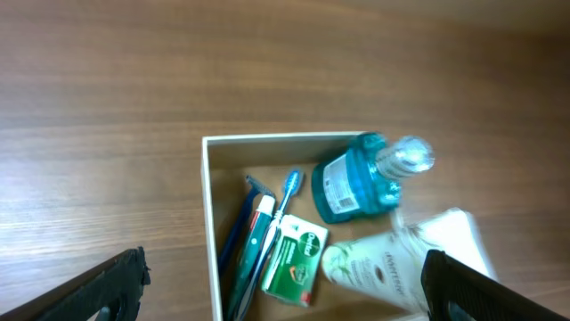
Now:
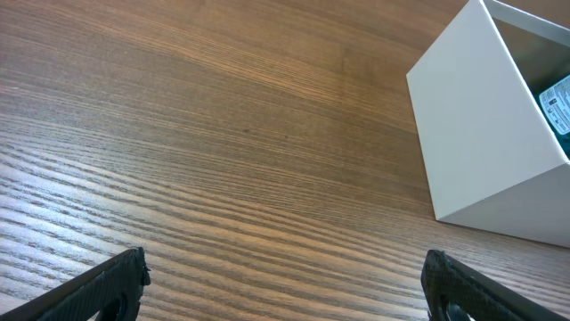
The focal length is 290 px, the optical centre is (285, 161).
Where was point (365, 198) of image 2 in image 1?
out of view
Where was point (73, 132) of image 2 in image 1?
out of view
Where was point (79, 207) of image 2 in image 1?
out of view
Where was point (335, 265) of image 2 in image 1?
out of view
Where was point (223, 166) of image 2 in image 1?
out of view
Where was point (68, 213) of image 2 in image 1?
out of view
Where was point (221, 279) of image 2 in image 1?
out of view
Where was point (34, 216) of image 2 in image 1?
out of view
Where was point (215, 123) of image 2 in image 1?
out of view
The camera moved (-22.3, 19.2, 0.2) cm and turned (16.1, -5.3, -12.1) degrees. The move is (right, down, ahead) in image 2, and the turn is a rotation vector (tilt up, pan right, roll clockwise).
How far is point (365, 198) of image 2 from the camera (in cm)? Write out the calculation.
Match in image 1: out of view, so can't triangulate
Estimated depth ≈ 23.7 cm
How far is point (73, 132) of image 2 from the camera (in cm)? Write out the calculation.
Match in image 1: out of view, so can't triangulate
Estimated depth ≈ 19.3 cm
